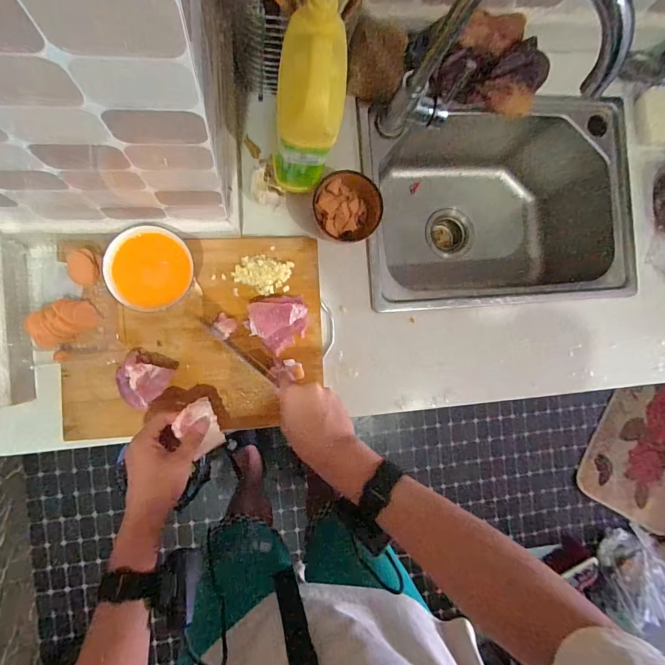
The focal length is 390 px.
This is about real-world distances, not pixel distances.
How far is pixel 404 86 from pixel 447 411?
57.4cm

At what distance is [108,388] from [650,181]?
0.96 meters

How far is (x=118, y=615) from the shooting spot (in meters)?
0.35

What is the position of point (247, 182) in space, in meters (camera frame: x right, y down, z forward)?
(-0.131, -0.229, 0.591)

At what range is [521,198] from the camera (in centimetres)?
87.4

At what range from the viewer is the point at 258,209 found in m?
0.60

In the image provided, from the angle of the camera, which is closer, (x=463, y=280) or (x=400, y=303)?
(x=400, y=303)

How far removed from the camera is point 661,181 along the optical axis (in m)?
0.72

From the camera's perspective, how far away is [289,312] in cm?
55.9

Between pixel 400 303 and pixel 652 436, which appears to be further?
pixel 652 436

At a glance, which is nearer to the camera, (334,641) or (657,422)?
(334,641)

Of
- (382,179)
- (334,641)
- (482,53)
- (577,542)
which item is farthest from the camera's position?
(577,542)

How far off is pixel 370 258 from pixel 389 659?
0.50 m

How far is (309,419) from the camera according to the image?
1.486 ft

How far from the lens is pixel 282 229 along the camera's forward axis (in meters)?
0.61

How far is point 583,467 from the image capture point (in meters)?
1.57

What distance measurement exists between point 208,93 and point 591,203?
694 mm

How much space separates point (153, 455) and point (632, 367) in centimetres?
78.3

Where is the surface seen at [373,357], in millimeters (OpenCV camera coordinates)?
(63, 40, 633)

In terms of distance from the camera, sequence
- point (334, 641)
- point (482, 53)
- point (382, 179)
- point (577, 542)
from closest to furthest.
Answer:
point (334, 641)
point (482, 53)
point (382, 179)
point (577, 542)

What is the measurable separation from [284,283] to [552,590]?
45.4cm

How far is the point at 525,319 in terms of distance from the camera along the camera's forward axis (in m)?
0.67

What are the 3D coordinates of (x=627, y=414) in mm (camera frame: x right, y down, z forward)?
(1135, 317, 1590)
